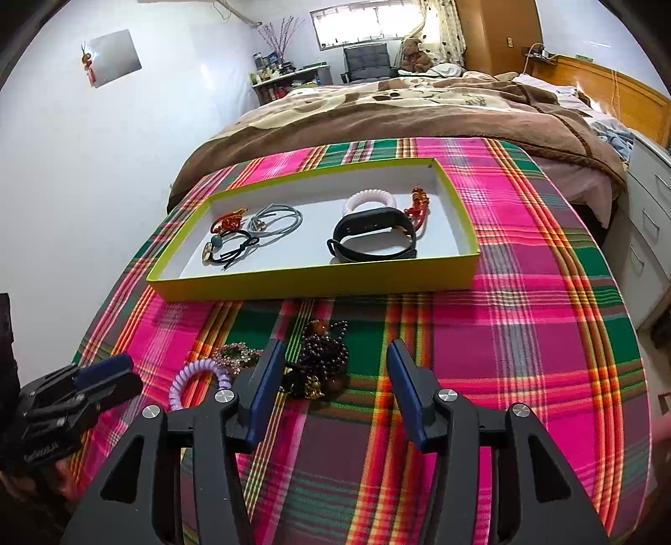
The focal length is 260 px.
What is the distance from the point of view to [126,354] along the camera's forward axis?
0.515 ft

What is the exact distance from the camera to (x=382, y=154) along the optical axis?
0.33 m

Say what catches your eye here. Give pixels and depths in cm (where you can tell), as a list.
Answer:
- yellow tray (310, 278): 16.8 cm
- pink sparkly bracelet (235, 354)
- dark bead necklace (320, 356)

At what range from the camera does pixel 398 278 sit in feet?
0.52

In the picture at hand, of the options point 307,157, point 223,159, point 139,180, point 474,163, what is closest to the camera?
point 474,163

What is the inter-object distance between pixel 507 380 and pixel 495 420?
67 mm

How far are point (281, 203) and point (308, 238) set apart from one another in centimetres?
8.7

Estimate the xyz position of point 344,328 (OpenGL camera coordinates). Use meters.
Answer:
(0.007, -0.030, -0.163)

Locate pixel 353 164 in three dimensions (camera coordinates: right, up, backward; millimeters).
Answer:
(21, 125, -256)

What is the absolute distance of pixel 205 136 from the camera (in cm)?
160.1

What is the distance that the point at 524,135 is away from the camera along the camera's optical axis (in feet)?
1.61

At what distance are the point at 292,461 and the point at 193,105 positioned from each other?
2.19 m

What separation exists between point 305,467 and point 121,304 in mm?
302

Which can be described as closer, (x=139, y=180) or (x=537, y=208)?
(x=537, y=208)

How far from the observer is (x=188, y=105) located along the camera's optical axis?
1.36m

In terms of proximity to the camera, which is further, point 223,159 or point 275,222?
point 223,159

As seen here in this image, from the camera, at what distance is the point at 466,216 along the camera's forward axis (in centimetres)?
16.3

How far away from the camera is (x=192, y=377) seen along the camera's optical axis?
162 millimetres
